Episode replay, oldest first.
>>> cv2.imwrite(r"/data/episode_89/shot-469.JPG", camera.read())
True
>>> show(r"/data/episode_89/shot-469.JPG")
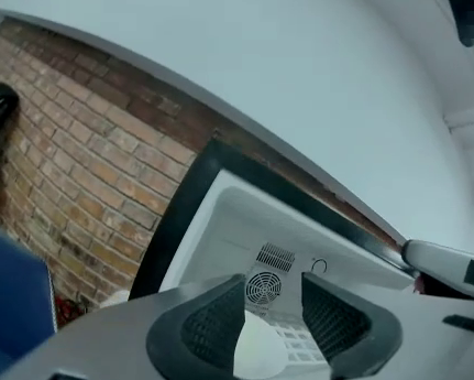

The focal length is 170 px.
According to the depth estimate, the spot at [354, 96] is 19.6 in from the camera.
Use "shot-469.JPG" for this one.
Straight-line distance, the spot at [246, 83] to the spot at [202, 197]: 17.1 in.
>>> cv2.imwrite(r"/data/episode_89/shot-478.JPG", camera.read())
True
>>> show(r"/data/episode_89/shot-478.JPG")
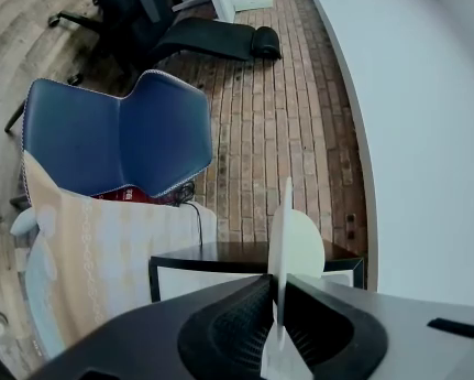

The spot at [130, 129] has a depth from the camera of 21.7 in.
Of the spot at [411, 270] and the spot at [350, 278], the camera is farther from the spot at [411, 270].
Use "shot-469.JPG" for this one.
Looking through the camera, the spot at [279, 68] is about 17.7 in away.
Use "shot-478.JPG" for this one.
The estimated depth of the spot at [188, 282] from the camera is 13.1 in.
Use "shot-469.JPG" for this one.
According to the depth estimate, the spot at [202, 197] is 5.0 in from the camera.
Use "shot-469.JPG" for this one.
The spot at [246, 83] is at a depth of 17.0 in.
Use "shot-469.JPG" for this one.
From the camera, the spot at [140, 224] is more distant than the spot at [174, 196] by 14.7 in.
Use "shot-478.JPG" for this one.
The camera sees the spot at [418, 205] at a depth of 15.5 in.
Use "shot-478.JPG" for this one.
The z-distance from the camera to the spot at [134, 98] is 20.8 in.
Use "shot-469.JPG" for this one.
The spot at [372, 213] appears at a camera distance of 20.3 in.
